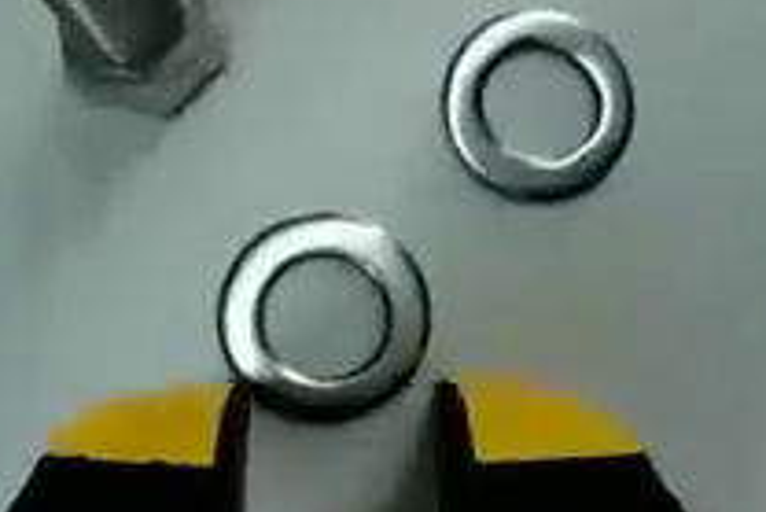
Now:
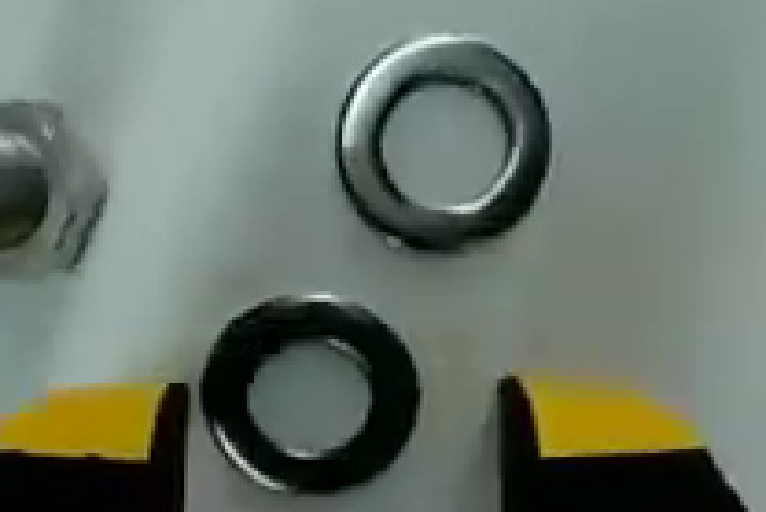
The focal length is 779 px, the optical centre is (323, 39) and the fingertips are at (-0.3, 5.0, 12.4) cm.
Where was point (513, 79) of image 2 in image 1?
[613, 68]
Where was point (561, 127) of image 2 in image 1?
[642, 122]
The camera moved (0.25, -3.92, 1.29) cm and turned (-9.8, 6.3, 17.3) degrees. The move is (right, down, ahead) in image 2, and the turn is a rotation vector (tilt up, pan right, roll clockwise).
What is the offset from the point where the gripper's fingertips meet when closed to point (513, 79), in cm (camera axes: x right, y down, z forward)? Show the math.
Match in image 1: (613, 68)
Lens distortion: small
With the camera's turn undone = (613, 68) rotated by (9.8, -6.3, -17.3) degrees = (500, -137)
Parallax in y = -137 - 79 = -216 px
Pixels from centre = -137 - 39 = -176 px
Depth = (focal length * move down - pixels from centre * move ahead) / parallax = (779 * (-3.92) - (-176) * 1.29) / (-216) = (-3053.68 - (-227.04)) / (-216) = -2826.64 / (-216) = 13.1 cm
Right of the camera = (x - centre x) * depth / focal length = (513 - 323) * 13.1 / 779 = 3.2 cm
Down from the camera = (y - centre y) * depth / focal length = (79 - 39) * 13.1 / 779 = 0.7 cm
From the fingertips = (right, down, depth) - fingertips = (3.2, 0.7, 13.1) - (-0.3, 5.0, 12.4) = (3.5, -4.3, 0.7) cm
If I closed now, would that point be between the fingertips? no
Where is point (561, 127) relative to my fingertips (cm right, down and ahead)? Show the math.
Match in image 1: (642, 122)
Lens distortion: significant, but it mostly cancels in the depth
With the camera's turn undone = (642, 122) rotated by (9.8, -6.3, -17.3) degrees = (539, -93)
Parallax in y = -93 - 127 = -220 px
Pixels from centre = -93 - 39 = -132 px
Depth = (focal length * move down - pixels from centre * move ahead) / parallax = (779 * (-3.92) - (-132) * 1.29) / (-220) = (-3053.68 - (-170.28)) / (-220) = -2883.4 / (-220) = 13.1 cm
Right of the camera: about 4.2 cm
Down from the camera: about 1.5 cm
From the fingertips = (right, down, depth) - fingertips = (4.2, 1.5, 13.1) - (-0.3, 5.0, 12.4) = (4.5, -3.5, 0.7) cm
If I closed now, would that point be between the fingertips? no
